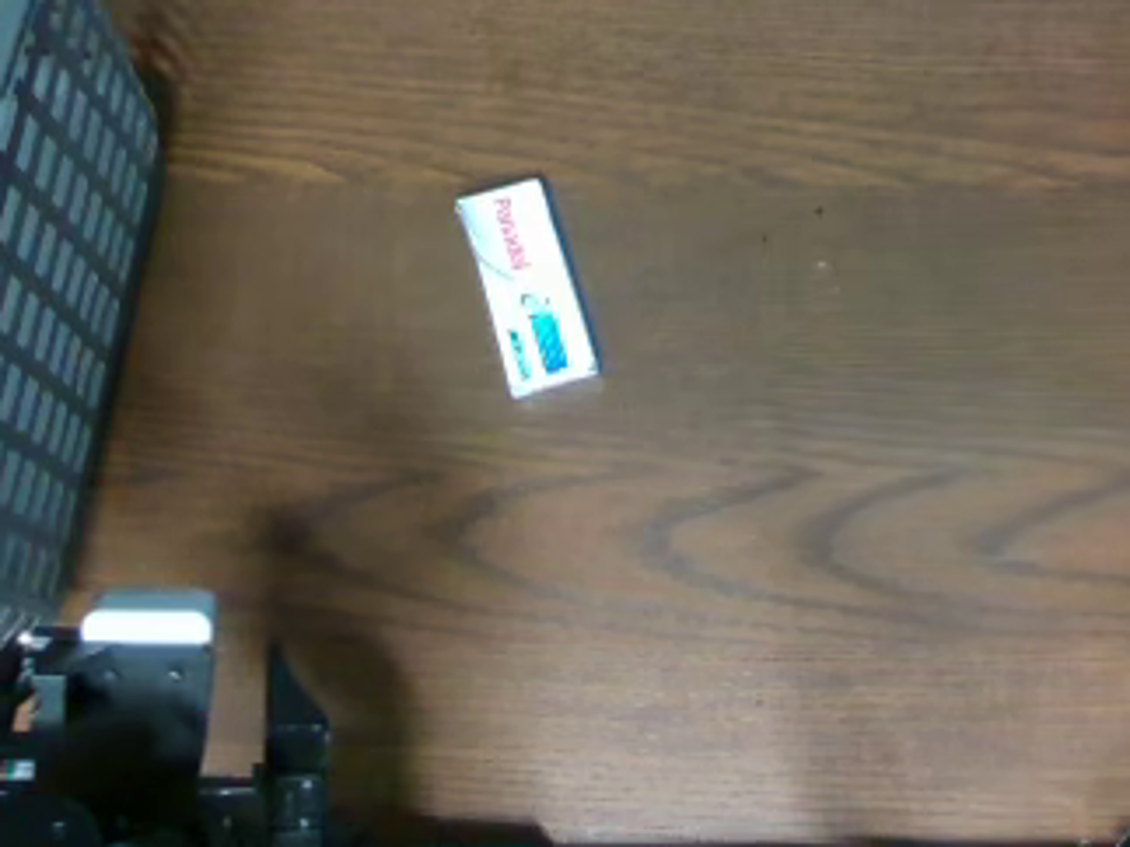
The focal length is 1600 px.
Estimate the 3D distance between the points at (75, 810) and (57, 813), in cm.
0.5
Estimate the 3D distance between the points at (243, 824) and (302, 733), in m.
0.037
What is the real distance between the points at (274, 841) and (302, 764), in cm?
3.8
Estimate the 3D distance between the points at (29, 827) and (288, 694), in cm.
15.3
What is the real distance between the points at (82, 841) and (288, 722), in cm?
13.6
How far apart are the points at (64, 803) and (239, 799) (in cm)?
10.5
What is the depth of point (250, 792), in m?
0.563
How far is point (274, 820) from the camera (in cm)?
60.4
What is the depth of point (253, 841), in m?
0.578
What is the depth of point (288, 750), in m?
0.593
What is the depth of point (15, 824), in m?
0.460
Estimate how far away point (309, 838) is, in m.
0.613
